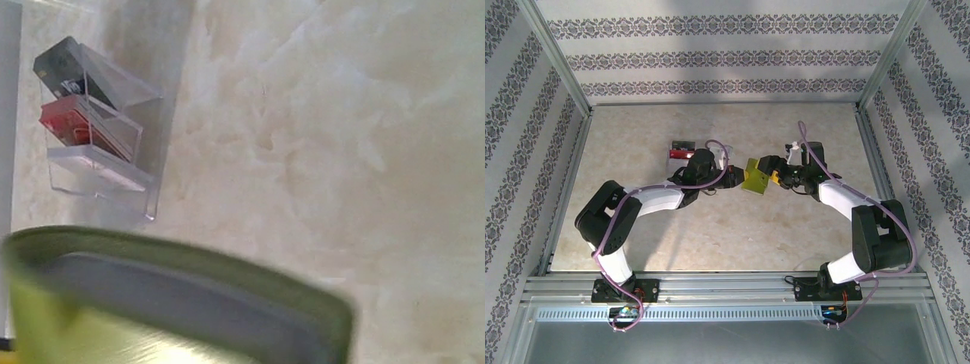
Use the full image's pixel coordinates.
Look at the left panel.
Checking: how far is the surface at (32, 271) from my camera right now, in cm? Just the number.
9.8
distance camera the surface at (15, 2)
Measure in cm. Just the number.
77.5
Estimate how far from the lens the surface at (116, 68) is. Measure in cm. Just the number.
32.7
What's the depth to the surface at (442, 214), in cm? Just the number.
17.8
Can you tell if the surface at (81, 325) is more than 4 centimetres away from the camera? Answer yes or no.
yes
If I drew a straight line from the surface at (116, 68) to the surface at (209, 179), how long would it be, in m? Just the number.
0.106
